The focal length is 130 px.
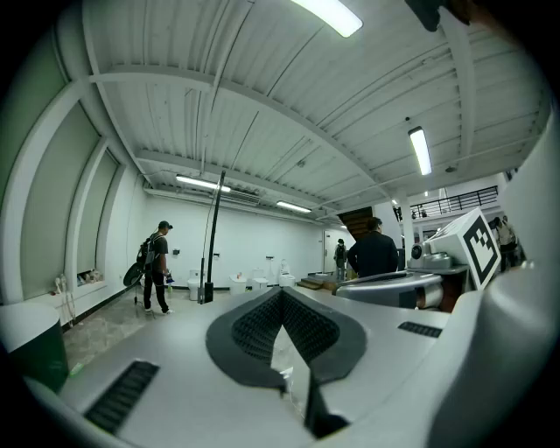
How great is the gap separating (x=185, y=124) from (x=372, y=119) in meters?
2.635

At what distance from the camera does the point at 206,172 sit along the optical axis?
2363 millimetres

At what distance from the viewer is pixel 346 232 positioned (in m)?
6.310

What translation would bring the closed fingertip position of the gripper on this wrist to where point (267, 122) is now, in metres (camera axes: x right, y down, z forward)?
(-0.189, -1.450, 1.452)

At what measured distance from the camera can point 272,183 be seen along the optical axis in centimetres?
314.3

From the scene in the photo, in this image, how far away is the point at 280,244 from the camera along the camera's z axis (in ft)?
15.830

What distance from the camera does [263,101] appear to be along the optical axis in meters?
1.104

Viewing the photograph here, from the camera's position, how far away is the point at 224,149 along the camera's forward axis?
80.62 inches

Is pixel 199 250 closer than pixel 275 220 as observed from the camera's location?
Yes

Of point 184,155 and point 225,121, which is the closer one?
point 225,121

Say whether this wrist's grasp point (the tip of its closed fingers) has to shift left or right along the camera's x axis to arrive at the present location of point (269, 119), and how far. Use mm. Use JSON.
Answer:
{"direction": "left", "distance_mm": 149}

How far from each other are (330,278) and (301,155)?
4437 millimetres

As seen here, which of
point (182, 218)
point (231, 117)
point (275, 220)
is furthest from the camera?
point (275, 220)

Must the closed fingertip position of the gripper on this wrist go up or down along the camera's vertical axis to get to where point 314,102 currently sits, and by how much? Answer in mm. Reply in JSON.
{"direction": "up", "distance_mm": 1499}

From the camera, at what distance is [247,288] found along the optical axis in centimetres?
391.6

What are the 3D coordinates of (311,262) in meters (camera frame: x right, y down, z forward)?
(1.358, 1.655, 5.486)

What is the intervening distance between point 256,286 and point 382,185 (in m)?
4.312

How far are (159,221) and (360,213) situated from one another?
6.362 metres

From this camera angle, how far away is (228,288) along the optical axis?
11.878ft

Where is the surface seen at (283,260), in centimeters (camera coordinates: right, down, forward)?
(13.1, 136.1, 479.6)

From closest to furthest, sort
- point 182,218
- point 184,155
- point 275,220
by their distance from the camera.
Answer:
point 184,155
point 182,218
point 275,220

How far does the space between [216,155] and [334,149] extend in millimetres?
2067

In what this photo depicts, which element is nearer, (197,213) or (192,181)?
(192,181)

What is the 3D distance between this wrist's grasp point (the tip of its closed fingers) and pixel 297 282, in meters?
5.370

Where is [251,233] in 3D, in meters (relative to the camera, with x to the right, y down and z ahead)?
(-0.954, 0.313, 4.296)

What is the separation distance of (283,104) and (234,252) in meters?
3.803

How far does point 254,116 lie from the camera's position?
146.1 centimetres
